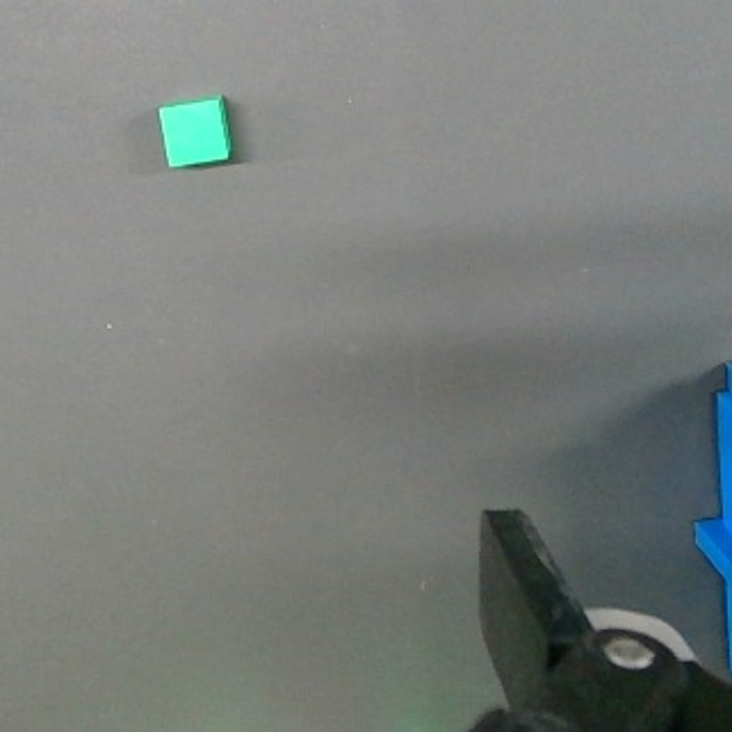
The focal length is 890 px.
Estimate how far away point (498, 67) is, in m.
0.535
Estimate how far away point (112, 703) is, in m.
0.643
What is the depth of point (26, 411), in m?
0.590
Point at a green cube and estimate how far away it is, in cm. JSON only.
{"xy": [194, 126], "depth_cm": 51.3}
